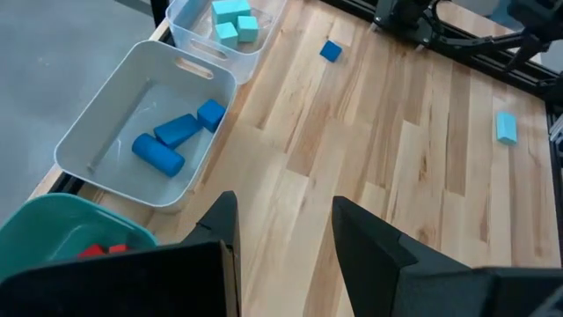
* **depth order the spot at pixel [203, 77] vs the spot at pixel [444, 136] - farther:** the spot at pixel [444, 136]
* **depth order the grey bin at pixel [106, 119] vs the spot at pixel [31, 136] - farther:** the spot at pixel [31, 136]
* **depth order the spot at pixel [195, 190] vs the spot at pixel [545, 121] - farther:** the spot at pixel [545, 121]
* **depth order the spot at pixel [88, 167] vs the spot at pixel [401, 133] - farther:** the spot at pixel [401, 133]
